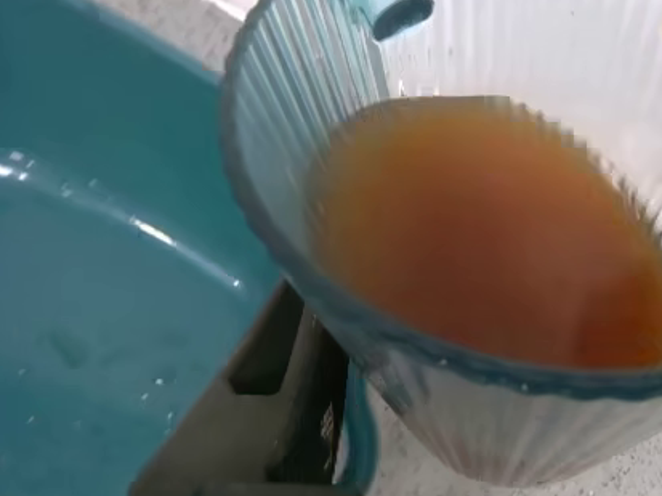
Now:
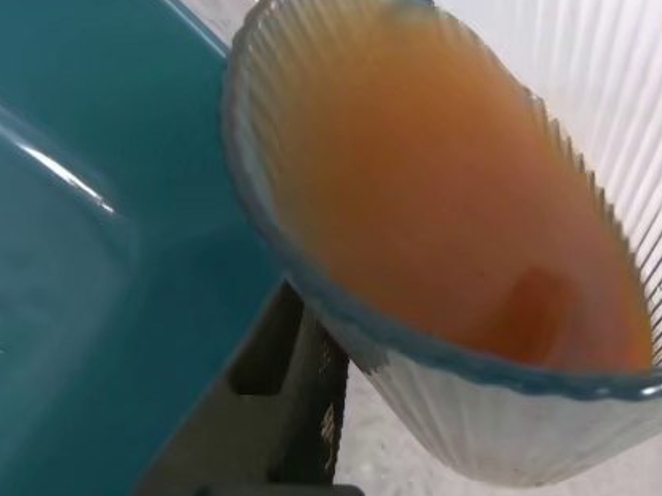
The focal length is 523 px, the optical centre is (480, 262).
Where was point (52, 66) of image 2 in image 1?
[185, 178]
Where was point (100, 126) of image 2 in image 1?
[226, 218]
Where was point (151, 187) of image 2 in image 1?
[271, 262]
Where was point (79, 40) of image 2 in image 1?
[198, 152]
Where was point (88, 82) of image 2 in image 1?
[211, 185]
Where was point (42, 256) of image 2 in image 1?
[195, 333]
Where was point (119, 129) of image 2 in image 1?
[240, 218]
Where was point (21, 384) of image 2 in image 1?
hidden
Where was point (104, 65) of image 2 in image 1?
[219, 167]
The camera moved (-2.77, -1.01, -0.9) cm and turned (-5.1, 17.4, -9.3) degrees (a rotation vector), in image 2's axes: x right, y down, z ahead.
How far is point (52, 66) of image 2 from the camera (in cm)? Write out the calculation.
In image 1: (185, 178)
Lens distortion: too large to triangulate
Depth ≈ 17.7 cm
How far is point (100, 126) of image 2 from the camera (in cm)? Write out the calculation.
In image 1: (226, 218)
Lens distortion: small
Without the rotation = (226, 218) rotated by (5.1, -17.4, 9.3) degrees = (-1, 88)
Disparity in x = -1 - 100 = -101 px
Pixels from centre = -1 - 480 = -481 px
Depth = (focal length * move right - pixels from centre * move ahead) / disparity = (523 * (-2.77) - (-481) * (-0.9)) / (-101) = (-1448.71 - 432.9) / (-101) = -1881.61 / (-101) = 18.6 cm
